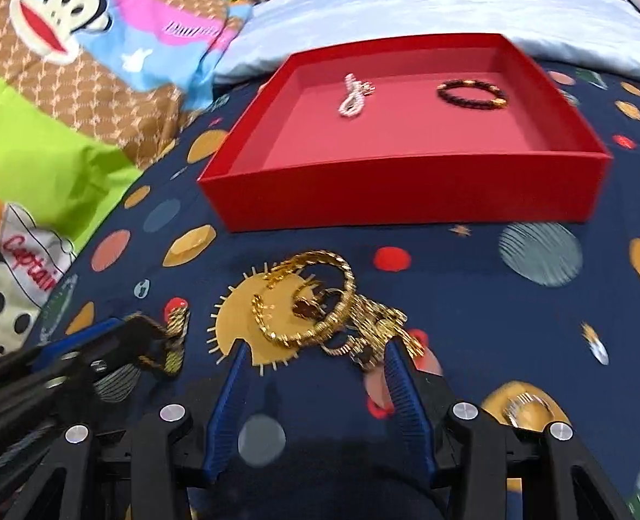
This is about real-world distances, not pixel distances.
Prompt: How far from the spot at (x=598, y=322) is the spot at (x=199, y=23)?
Response: 721mm

Prompt: How far from the spot at (x=312, y=180) is the spot at (x=164, y=315)?
Response: 127mm

Prompt: How far from the spot at (x=70, y=280) is the spot at (x=465, y=35)?
Response: 471mm

Prompt: Find the depth of the spot at (x=164, y=315).
Response: 201mm

Prompt: Quick one: the spot at (x=199, y=23) or the spot at (x=465, y=35), which is farther out from the camera?
Response: The spot at (x=199, y=23)

Prompt: What distance separates the spot at (x=282, y=184) from the camera?
Response: 185mm

